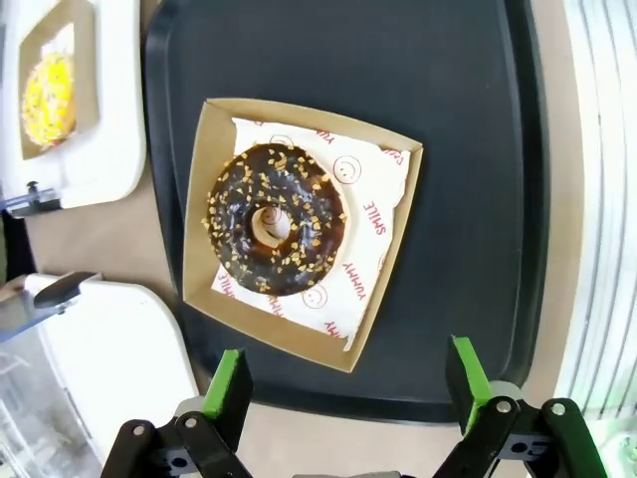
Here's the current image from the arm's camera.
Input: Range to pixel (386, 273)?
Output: 225 mm
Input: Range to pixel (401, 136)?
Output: 194 mm
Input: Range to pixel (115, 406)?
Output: 393 mm
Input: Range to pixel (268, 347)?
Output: 282 mm
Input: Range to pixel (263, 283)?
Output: 231 mm
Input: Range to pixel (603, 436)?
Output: 335 mm
